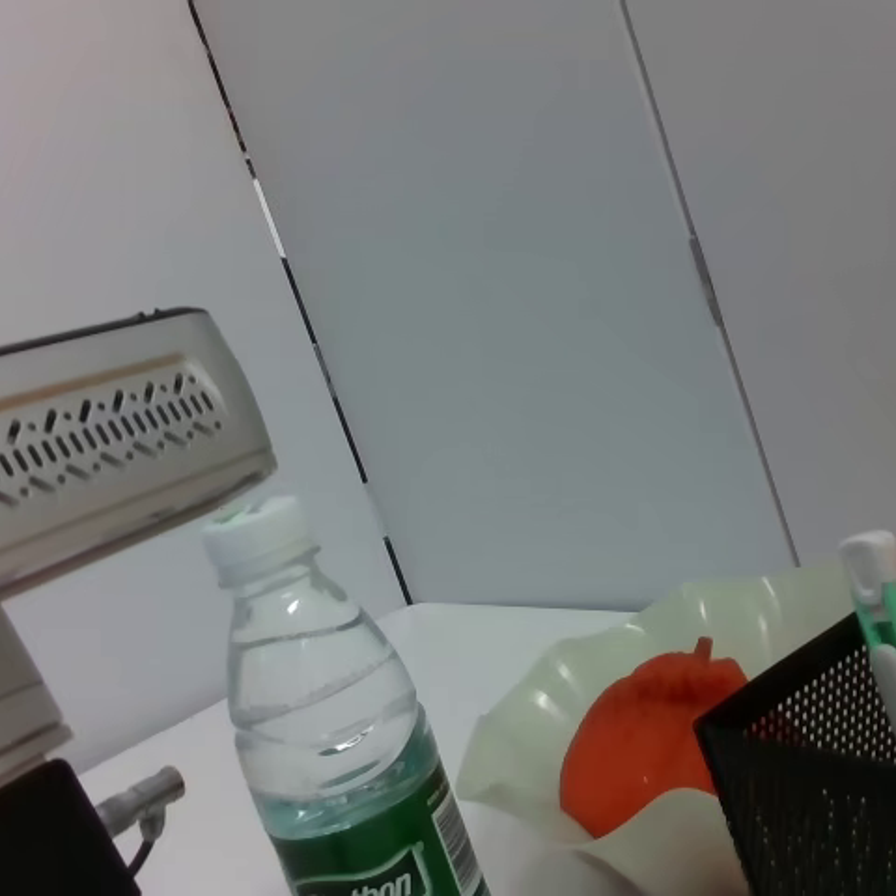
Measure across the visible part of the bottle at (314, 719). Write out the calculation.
Real size ≈ 5.6 cm
Edges: (238, 746), (412, 685)
Size in the image = sqrt((412 - 238)^2 + (746 - 685)^2) = 184 px
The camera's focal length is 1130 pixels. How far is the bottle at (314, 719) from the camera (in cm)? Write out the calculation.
Distance = focal length * real size / size in the image = 1130 * 5.6 / 184 = 34.4 cm
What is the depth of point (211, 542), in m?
0.341
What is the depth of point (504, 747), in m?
0.447
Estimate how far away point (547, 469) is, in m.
0.727
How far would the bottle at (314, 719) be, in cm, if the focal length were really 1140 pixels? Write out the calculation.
Distance = focal length * real size / size in the image = 1140 * 5.6 / 184 = 34.7 cm
